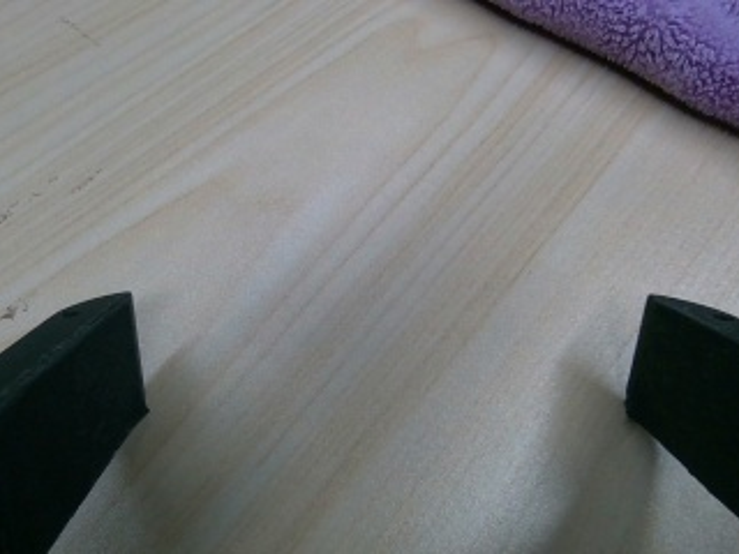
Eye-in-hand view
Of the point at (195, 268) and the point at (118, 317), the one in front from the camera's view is the point at (118, 317).
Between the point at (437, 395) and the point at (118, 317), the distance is 6.0 cm.
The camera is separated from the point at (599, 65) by 14.4 cm.
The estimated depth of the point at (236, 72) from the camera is 13.6 cm.
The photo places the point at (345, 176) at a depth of 12.2 cm.
